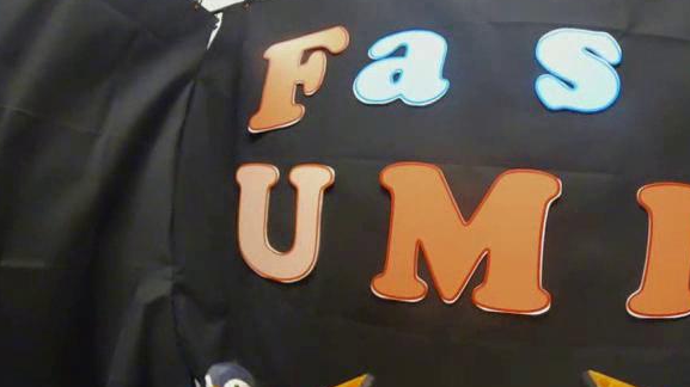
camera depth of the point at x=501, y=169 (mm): 725
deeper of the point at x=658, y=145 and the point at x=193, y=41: point at x=193, y=41
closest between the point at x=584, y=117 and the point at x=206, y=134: point at x=584, y=117
